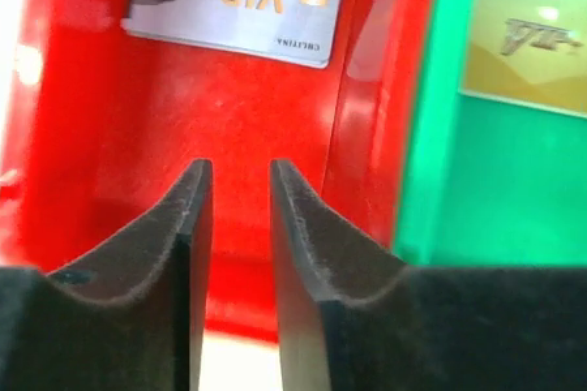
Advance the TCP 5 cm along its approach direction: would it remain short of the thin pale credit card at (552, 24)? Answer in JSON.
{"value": true}
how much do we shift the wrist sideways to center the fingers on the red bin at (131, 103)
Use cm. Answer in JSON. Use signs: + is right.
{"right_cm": -4.9}
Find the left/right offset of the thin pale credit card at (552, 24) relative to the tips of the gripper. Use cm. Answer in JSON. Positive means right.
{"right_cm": 13.5}
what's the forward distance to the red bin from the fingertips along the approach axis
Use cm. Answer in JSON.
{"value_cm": 7.6}
